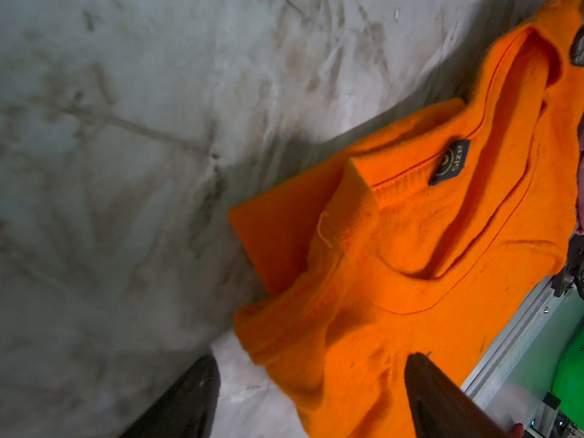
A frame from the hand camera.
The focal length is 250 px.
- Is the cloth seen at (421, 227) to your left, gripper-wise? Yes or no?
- No
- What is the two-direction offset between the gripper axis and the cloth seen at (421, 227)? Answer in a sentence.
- The in-plane displacement from the gripper axis to the cloth seen at (421, 227) amounts to 2.1 inches right and 1.3 inches up.
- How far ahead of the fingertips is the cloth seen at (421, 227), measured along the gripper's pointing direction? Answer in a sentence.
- Along the tool axis, the cloth seen at (421, 227) sits beyond the tool tip by 1.7 inches.
